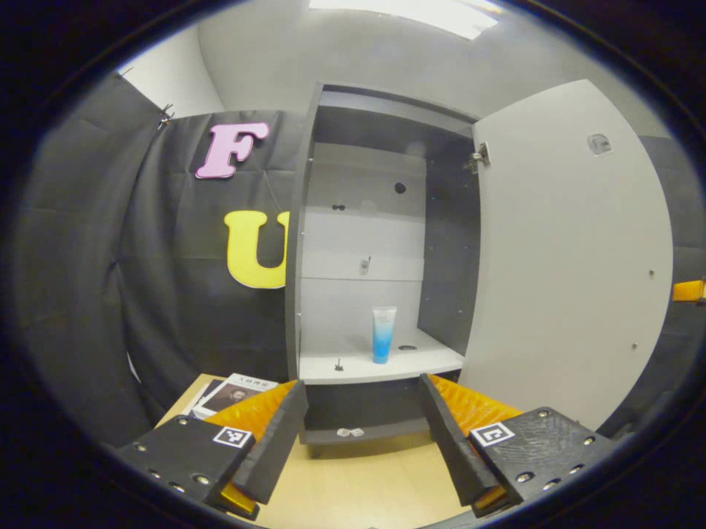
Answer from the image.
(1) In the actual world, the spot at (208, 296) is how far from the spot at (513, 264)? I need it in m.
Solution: about 0.987 metres
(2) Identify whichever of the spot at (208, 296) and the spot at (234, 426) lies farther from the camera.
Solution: the spot at (208, 296)
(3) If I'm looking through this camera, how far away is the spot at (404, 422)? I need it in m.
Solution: about 0.468 metres
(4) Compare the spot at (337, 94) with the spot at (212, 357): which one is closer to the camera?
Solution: the spot at (337, 94)
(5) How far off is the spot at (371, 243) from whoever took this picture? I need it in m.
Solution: about 0.702 metres
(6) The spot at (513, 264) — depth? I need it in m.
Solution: about 0.356 metres
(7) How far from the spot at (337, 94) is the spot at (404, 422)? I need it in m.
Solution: about 0.879 metres
